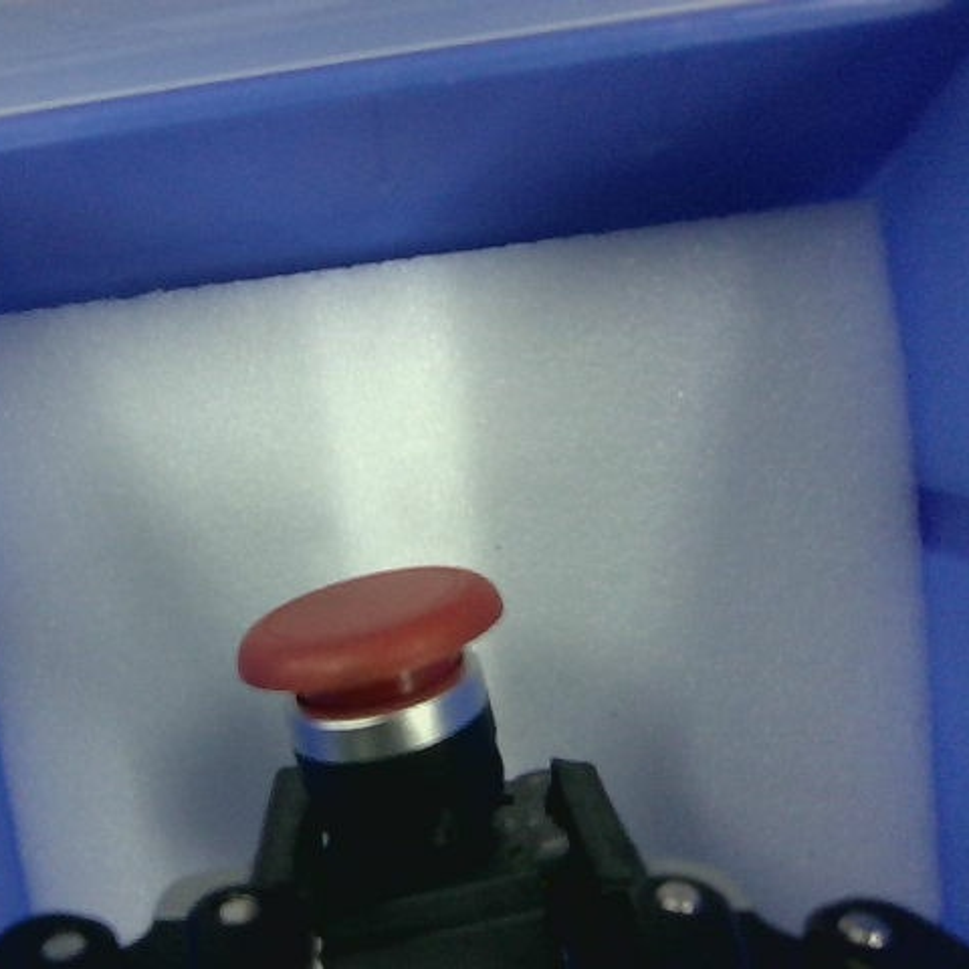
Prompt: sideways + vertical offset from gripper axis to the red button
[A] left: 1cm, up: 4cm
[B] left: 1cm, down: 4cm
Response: A

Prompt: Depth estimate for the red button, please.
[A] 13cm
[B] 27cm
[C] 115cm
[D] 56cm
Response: A

